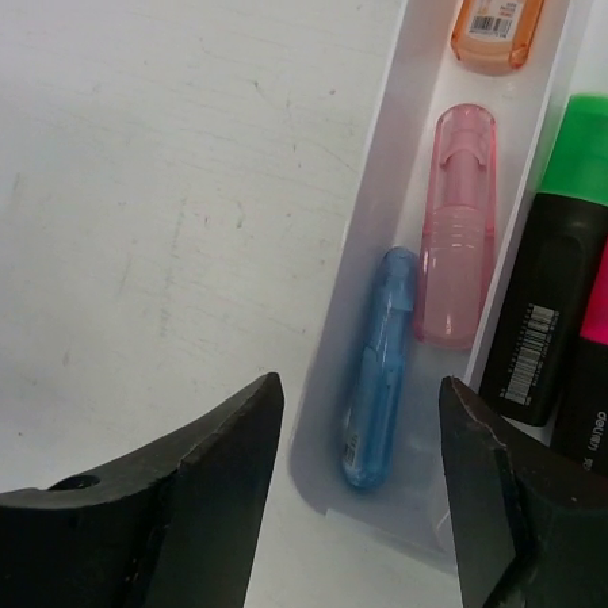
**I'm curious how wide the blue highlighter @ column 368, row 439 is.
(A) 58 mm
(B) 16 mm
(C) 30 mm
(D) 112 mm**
(B) 16 mm

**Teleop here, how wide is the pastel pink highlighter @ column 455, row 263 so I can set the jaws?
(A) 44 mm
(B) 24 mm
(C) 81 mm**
(B) 24 mm

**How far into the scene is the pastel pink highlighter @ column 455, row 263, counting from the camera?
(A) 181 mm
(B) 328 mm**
(A) 181 mm

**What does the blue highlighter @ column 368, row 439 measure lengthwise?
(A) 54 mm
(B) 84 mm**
(B) 84 mm

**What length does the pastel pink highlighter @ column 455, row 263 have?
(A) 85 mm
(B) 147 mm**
(A) 85 mm

